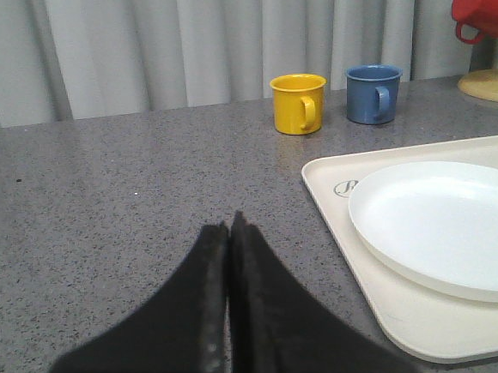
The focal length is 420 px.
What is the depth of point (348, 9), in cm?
68.6
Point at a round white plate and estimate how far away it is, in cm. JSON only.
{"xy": [430, 217], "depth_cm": 38.6}
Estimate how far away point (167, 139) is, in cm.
61.1
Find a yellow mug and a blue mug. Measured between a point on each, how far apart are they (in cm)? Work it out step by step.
Yellow mug: pixel (298, 93), depth ≈ 54.8 cm
Blue mug: pixel (373, 84), depth ≈ 56.3 cm
Gap across the image ≈ 10.2 cm
Depth gap = 56.3 - 54.8 = 1.5 cm
Total distance = √(gap across the image² + depth gap²) = √(10.2² + 1.5²) = 10.3 cm
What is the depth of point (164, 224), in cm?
41.7
